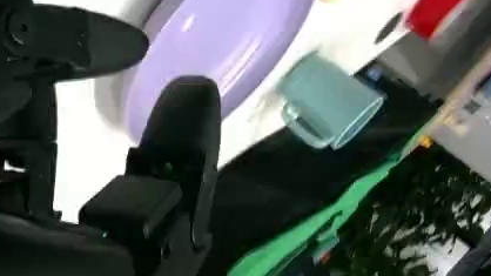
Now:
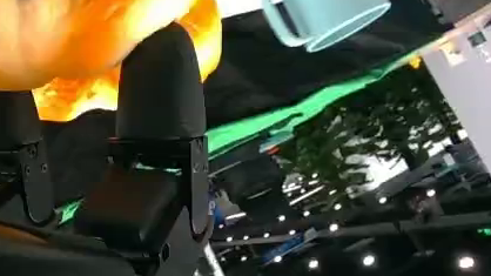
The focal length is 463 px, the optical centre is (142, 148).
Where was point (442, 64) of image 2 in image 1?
[451, 136]
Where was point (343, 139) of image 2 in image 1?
[388, 234]
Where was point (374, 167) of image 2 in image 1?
[431, 255]
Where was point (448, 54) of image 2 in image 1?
[452, 127]
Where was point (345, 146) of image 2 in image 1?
[393, 242]
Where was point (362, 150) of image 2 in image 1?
[412, 242]
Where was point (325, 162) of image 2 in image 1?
[380, 263]
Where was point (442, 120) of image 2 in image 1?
[478, 190]
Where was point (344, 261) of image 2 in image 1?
out of view
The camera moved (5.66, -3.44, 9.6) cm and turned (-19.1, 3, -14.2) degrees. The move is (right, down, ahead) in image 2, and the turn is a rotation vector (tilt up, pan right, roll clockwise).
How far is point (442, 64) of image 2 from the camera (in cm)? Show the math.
In image 1: (451, 136)
Lens distortion: small
With the camera's turn undone = (451, 136) rotated by (19.1, -3, 14.2) degrees = (440, 56)
Parallax in y = 56 - 64 = -8 px, too small to triangulate
Depth by eye ≈ 232.6 cm
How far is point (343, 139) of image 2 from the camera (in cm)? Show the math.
In image 1: (388, 234)
Lens distortion: small
With the camera's turn undone = (388, 234) rotated by (19.1, -3, 14.2) degrees = (344, 132)
Parallax in y = 132 - 139 = -7 px, too small to triangulate
Depth by eye ≈ 415.1 cm
